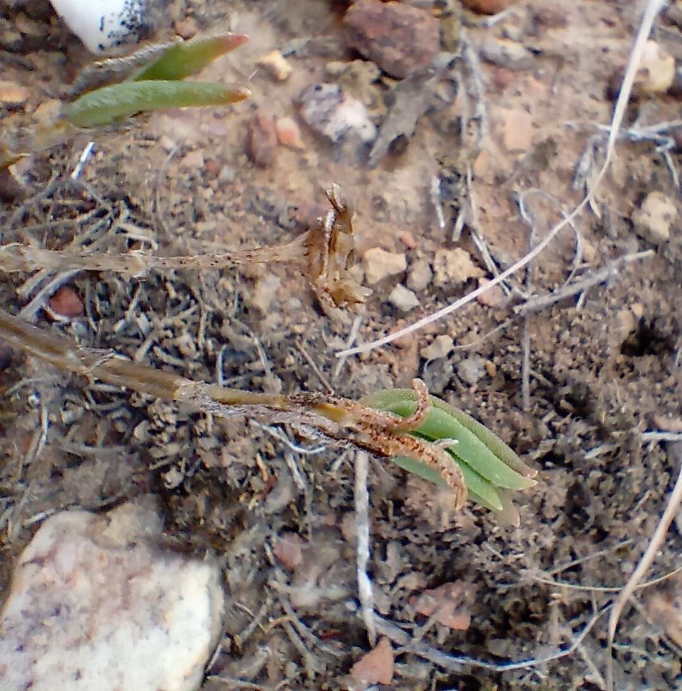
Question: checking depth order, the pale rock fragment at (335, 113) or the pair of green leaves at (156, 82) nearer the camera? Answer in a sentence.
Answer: The pair of green leaves is nearer.

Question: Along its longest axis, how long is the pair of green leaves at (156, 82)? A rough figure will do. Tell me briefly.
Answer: Somewhere around 2 cm.

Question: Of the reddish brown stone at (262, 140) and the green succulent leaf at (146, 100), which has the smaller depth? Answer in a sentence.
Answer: The green succulent leaf is nearer the lens.

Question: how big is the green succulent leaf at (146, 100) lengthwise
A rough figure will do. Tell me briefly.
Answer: Around 2 cm, longest side.

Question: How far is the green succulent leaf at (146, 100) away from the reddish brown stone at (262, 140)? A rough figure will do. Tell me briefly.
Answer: roughly 3 cm

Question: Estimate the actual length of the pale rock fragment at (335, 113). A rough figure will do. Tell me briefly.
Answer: Probably 1 cm.

